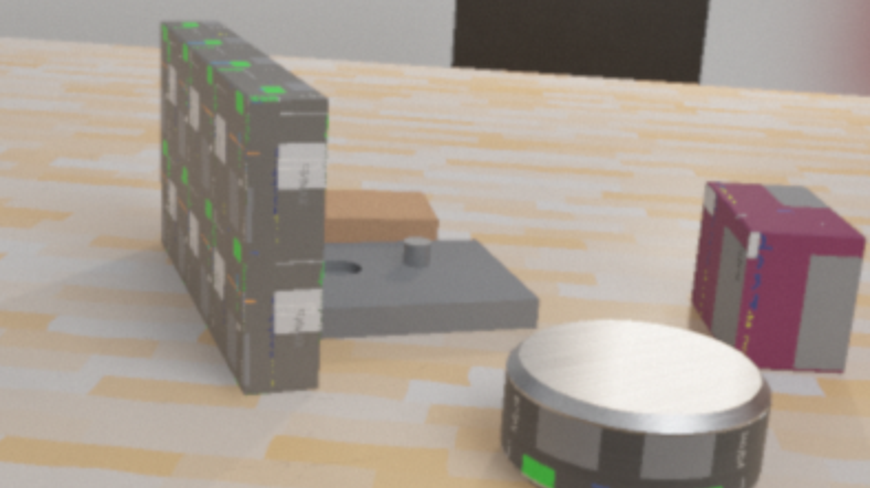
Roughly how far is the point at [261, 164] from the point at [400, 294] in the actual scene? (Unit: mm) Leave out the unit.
116
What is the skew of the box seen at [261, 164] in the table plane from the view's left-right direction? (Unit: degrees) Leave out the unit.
69
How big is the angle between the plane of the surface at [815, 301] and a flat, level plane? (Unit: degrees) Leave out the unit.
90
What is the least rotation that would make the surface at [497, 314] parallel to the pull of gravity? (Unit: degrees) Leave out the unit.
0
